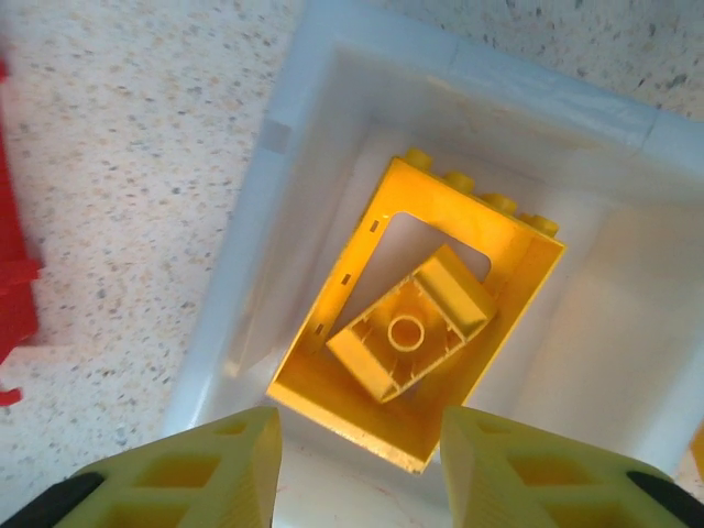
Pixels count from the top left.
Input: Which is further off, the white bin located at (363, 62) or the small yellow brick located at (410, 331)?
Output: The more distant is the small yellow brick.
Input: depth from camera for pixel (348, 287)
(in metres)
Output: Close to 0.176 metres.
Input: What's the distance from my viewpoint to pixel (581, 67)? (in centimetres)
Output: Depth: 16.1 centimetres.
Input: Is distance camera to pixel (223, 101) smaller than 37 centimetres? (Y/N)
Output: Y
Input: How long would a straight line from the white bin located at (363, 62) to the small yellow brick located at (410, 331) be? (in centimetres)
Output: Somewhere around 9.6 centimetres.
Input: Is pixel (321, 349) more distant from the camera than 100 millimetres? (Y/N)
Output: Y
